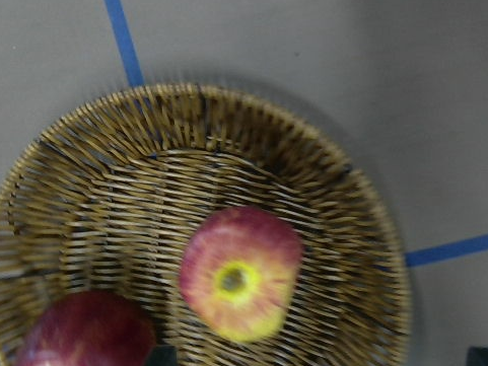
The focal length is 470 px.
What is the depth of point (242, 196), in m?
0.302
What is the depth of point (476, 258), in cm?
30.5
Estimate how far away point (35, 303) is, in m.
0.309
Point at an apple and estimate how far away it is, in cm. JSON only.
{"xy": [241, 261], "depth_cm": 25.3}
